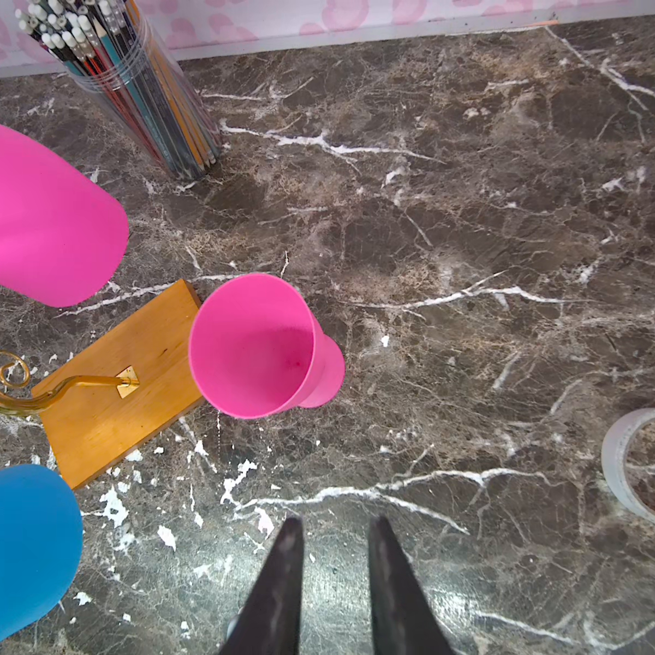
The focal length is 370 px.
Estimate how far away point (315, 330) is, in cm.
22.1
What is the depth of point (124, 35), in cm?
29.8
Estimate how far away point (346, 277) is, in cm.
39.7
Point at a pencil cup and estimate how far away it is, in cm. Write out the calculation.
Pixel: (141, 89)
Opposite edges: (122, 125), (183, 74)
Apparent size = √((183 − 122)² + (125 − 74)²) = 80 px
Physical size ≈ 7.7 cm
Distance = focal length × physical size / apparent size = 370 × 7.7 / 80 = 35.6 cm
